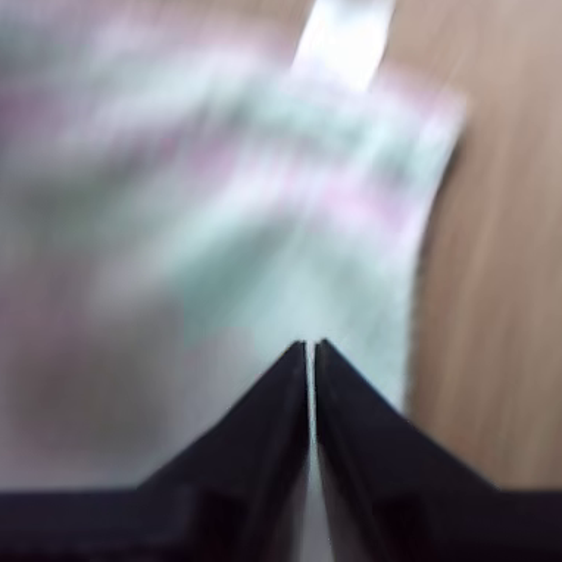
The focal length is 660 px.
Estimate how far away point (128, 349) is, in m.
0.19
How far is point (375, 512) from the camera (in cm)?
7.4
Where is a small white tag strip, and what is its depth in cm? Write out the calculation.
Location: (342, 46)
Edges: (309, 17), (385, 42)
Span in the image = sqrt((385 - 309)^2 + (42 - 17)^2) = 80 px
Real span: about 3.1 cm
Distance = focal length * real span / span in the image = 660 * 3.1 / 80 = 25.6 cm
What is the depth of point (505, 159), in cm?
24.0
